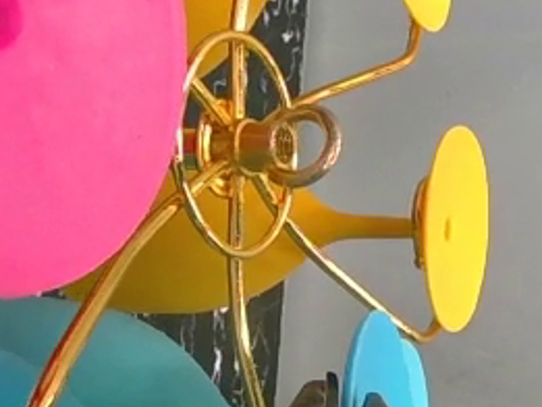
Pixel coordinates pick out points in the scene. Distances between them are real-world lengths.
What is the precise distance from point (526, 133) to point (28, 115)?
0.746 metres

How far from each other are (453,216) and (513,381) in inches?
20.81

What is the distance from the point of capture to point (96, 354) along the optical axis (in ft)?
0.894

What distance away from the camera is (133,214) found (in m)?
0.133

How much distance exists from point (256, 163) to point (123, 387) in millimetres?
105

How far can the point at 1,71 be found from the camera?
0.113m

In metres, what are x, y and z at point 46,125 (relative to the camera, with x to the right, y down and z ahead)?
(-0.031, -0.010, 0.119)

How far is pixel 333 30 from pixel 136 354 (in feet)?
2.354

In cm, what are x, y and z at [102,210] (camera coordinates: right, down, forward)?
(-2.5, 0.1, 12.7)

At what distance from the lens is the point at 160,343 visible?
0.285m

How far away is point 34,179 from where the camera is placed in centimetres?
11.6

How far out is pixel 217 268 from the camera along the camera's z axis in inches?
12.56

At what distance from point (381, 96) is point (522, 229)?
219 millimetres

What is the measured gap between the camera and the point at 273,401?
0.859 m

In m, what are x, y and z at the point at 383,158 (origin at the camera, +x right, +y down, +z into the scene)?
(0.122, -0.047, 0.881)

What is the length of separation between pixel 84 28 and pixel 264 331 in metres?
0.725

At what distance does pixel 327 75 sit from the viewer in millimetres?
932

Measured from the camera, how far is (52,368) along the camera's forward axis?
135 millimetres
